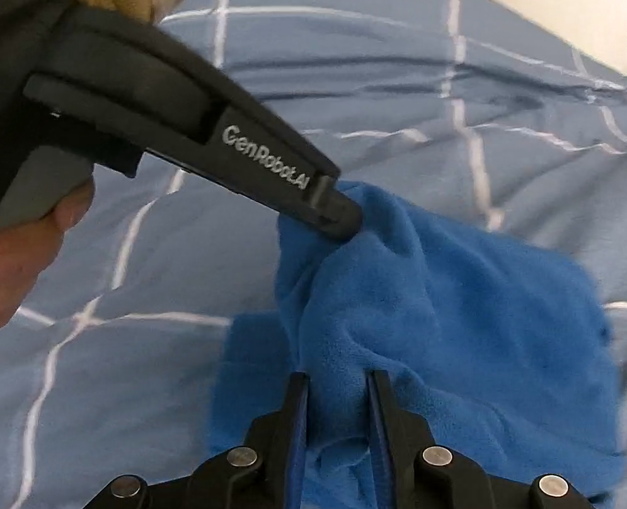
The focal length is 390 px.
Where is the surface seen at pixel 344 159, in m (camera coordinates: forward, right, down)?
(0.394, 0.031, -0.098)

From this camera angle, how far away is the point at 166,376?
0.245 metres

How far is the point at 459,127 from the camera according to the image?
43.3 centimetres

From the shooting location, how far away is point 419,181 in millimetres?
358

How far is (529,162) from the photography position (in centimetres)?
38.2

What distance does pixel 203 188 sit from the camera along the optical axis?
381 millimetres

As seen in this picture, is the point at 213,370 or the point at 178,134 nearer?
the point at 178,134

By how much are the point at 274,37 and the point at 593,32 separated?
2.654 ft

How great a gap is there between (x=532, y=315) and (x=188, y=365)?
0.216 metres

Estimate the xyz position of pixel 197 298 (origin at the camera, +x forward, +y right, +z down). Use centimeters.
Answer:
(28.5, -8.8, 3.3)

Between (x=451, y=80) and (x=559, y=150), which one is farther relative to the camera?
(x=451, y=80)

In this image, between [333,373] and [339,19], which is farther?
[339,19]

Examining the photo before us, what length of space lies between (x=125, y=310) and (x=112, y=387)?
2.60 inches

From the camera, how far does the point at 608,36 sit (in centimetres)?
64.9

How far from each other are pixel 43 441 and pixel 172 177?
293 mm

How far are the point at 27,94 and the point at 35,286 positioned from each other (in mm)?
336

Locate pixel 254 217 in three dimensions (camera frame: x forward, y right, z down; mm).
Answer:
(340, -52, -33)

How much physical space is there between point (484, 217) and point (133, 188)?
353mm

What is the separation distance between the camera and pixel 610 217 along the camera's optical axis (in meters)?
0.289

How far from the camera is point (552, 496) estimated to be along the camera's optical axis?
0.056 metres

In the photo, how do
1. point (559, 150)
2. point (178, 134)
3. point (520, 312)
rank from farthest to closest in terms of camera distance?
point (559, 150)
point (520, 312)
point (178, 134)

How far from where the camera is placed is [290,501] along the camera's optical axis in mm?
70

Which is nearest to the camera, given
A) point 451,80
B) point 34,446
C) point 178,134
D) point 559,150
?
point 178,134
